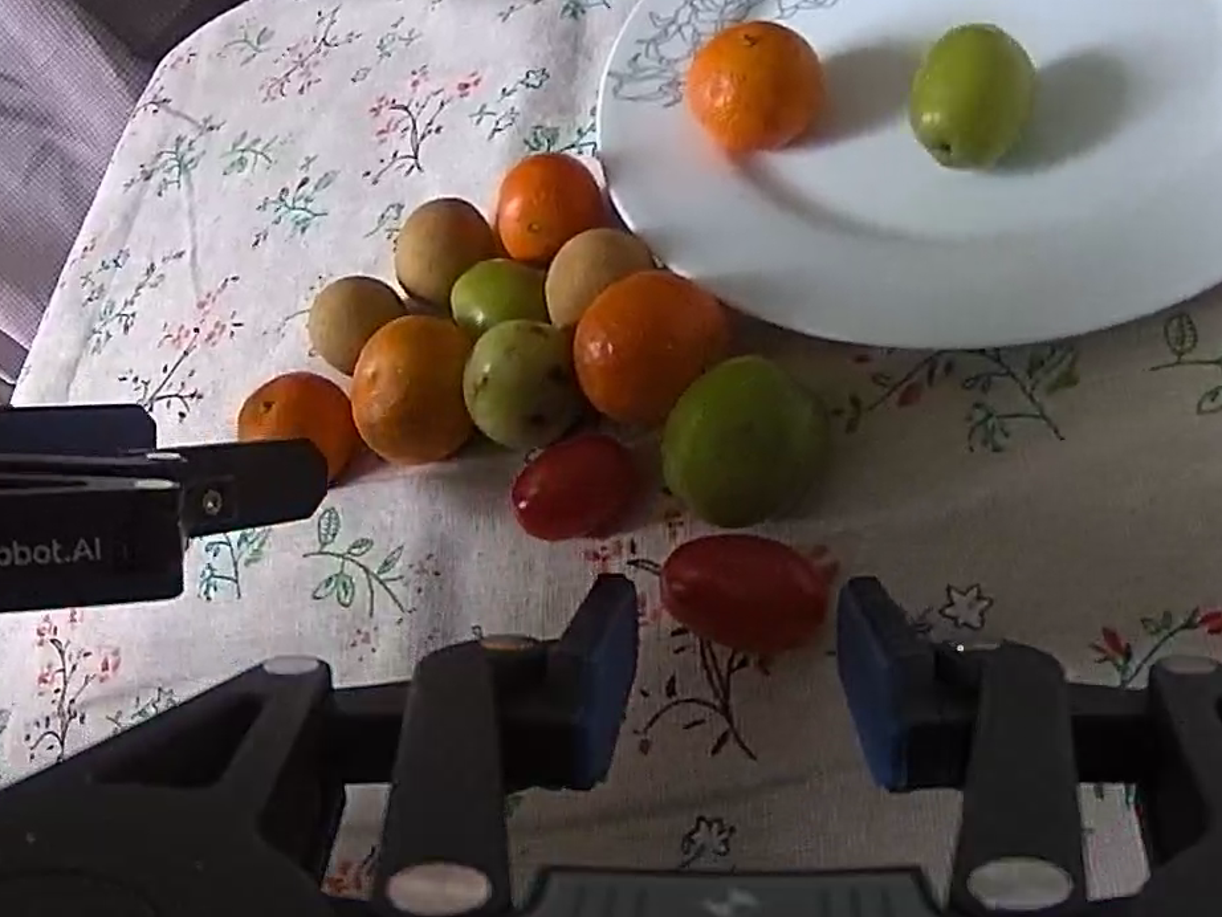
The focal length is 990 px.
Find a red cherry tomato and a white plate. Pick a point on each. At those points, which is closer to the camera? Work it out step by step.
Red cherry tomato: pixel (745, 589), depth: about 17.0 cm
White plate: pixel (1140, 219), depth: about 19.1 cm
Comparison: 17.0 < 19.1
Answer: red cherry tomato
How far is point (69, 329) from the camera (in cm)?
34.2
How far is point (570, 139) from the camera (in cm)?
28.7
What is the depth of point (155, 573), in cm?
14.5
